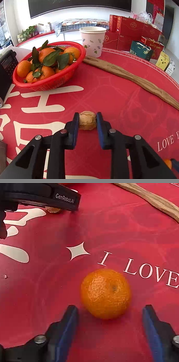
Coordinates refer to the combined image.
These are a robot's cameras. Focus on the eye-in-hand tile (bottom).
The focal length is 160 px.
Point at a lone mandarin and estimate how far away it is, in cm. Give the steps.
Pixel: (106, 294)
Opposite edges: (101, 268), (109, 319)
Size in the image = sqrt((109 - 101)^2 + (319 - 268)^2) = 52 px
Physical size ≈ 3.7 cm
Distance from the camera = focal length * physical size / size in the image = 160 * 3.7 / 52 = 11.4 cm
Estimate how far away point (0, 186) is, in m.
0.071
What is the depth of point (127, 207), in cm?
22.4
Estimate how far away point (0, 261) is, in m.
0.163
